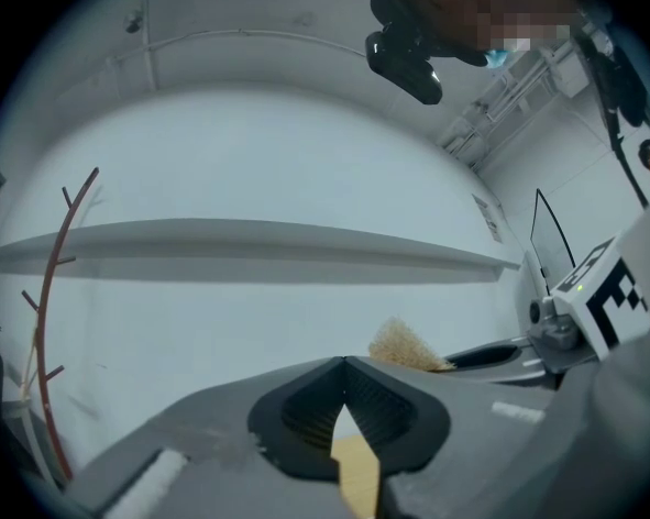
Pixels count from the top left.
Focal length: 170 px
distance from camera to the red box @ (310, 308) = No red box in view.
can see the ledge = YES.
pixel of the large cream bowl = No large cream bowl in this image.
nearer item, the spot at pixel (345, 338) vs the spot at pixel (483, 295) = The spot at pixel (345, 338).
